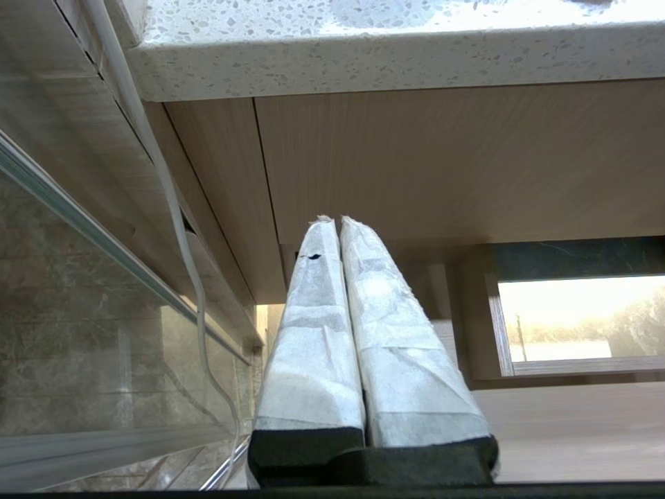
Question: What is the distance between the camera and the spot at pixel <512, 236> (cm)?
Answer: 57.3 cm

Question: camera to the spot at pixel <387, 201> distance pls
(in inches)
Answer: 17.4 in

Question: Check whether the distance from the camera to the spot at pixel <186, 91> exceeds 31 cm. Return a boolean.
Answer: False

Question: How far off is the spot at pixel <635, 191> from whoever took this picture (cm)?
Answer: 46.6 cm

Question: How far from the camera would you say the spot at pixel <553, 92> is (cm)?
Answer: 30.1 cm

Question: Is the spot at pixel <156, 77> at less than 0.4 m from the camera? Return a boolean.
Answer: True

